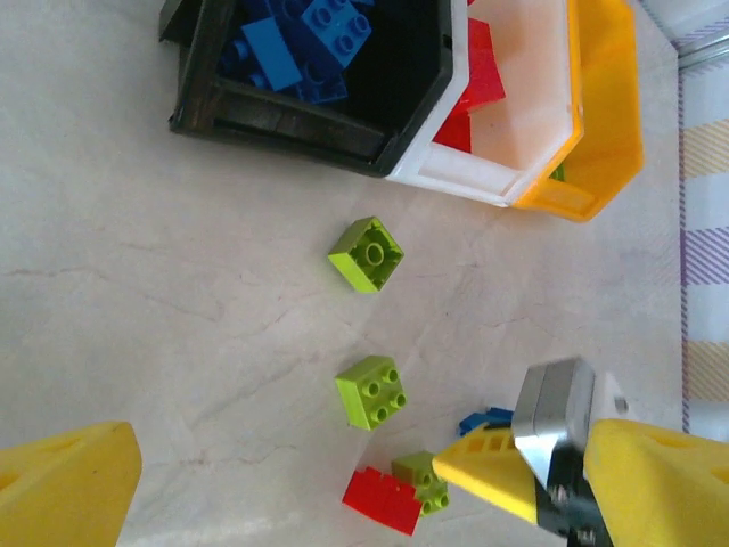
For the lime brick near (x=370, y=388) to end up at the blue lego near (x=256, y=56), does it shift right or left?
left

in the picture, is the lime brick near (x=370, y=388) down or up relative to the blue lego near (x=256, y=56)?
down

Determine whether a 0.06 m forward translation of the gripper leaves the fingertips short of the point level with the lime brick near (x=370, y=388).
yes

